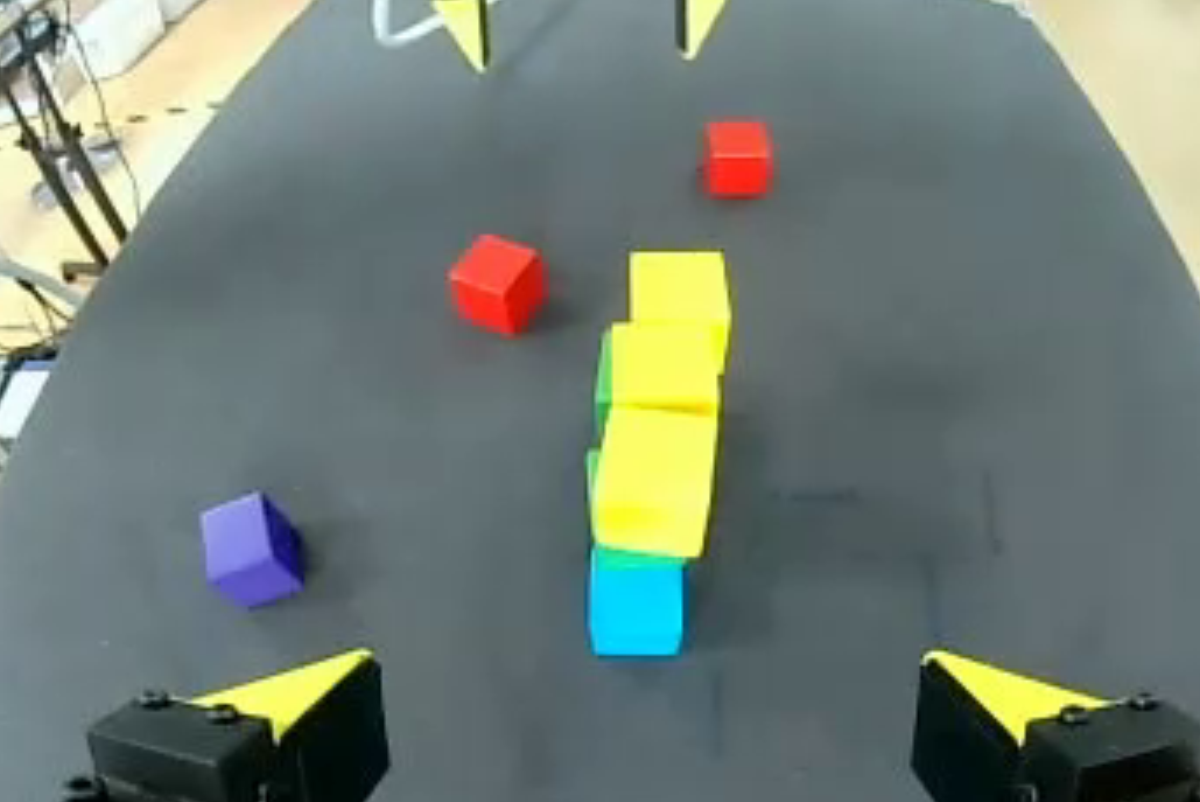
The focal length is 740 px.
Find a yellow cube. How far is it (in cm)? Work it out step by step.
Position in the image: (659, 457)
Edges: (645, 551), (661, 412)
Size in pixels = sqrt((661 - 645)^2 + (551 - 412)^2) = 140 px
True size: about 3.8 cm
Depth = focal length * true size / size in pixels = 740 * 3.8 / 140 = 20.1 cm
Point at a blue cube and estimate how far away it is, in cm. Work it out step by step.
Position in the image: (634, 586)
Edges: (589, 602), (683, 602)
Size in pixels = 683 - 589 = 94 px
True size: about 3.1 cm
Depth = focal length * true size / size in pixels = 740 * 3.1 / 94 = 24.4 cm
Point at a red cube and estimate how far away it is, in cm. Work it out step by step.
Position in the image: (502, 274)
Edges: (478, 324), (517, 245)
Size in pixels = sqrt((517 - 478)^2 + (324 - 245)^2) = 88 px
True size: about 4.0 cm
Depth = focal length * true size / size in pixels = 740 * 4.0 / 88 = 33.6 cm
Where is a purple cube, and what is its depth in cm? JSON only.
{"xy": [253, 555], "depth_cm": 23.3}
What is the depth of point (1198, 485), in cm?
29.6
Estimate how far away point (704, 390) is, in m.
0.21
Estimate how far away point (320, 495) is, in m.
0.28
